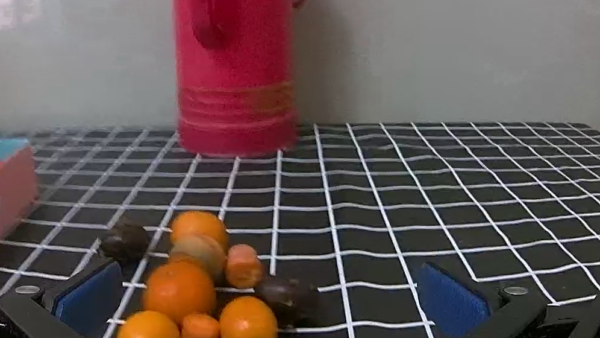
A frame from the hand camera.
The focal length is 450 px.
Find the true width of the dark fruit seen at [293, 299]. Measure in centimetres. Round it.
It's about 3 centimetres across.
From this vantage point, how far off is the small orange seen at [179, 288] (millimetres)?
228 millimetres.
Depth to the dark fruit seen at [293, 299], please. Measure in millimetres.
I'd say 231 millimetres.
